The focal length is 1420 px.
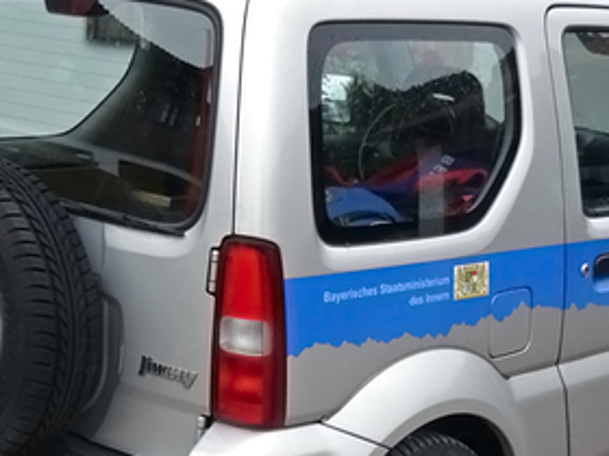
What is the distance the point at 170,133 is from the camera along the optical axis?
339cm

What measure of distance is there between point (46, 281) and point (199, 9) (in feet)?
2.37

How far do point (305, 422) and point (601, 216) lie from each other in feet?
4.30

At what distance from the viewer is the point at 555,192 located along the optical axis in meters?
3.94

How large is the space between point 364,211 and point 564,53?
96cm

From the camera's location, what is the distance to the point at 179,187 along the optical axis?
3.34 meters

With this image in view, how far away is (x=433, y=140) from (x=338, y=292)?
581 mm

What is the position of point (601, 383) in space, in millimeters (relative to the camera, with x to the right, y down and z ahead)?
(872, 456, 4144)

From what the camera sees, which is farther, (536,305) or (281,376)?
(536,305)

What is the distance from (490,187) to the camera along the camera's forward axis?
149 inches

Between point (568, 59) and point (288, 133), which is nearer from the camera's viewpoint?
point (288, 133)

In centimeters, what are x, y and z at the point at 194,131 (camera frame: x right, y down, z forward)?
(-25, -22, 332)

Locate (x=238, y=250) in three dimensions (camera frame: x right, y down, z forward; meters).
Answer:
(-0.15, 0.05, 3.19)

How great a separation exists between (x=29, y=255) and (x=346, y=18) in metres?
0.93

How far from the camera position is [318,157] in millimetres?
3331

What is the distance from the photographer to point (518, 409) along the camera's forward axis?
3841 mm

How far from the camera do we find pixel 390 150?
3559mm

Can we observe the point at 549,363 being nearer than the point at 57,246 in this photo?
No

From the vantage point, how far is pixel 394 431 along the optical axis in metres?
3.42

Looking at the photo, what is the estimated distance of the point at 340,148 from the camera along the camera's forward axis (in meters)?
3.41

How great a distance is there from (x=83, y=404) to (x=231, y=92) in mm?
842
